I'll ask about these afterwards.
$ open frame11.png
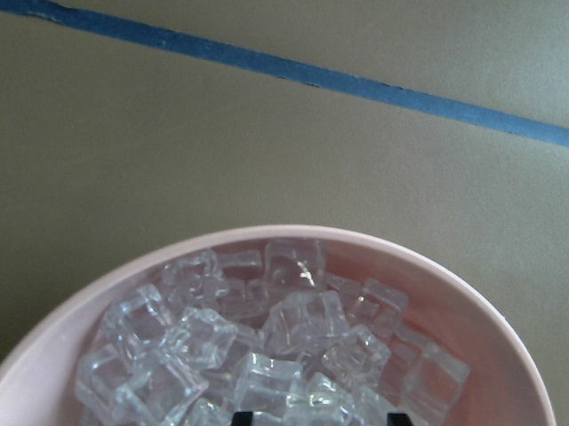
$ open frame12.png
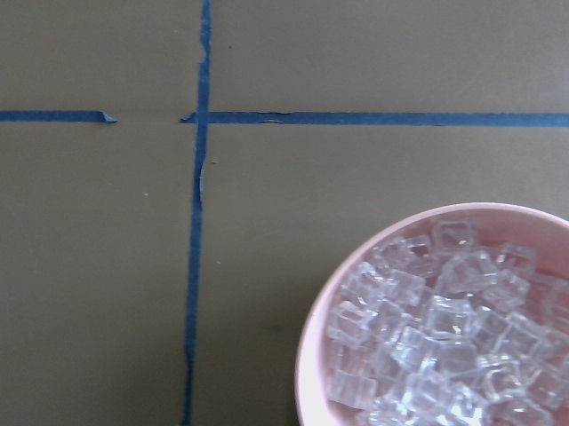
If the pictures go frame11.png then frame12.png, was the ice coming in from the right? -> No.
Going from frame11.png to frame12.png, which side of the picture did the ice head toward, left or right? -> Right.
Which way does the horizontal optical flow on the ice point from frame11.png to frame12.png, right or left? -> Right.
